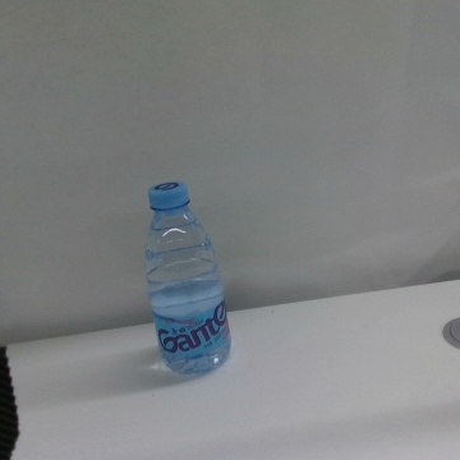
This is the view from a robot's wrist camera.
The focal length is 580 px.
Let's figure out how wide the bottle is. ~6.0 cm
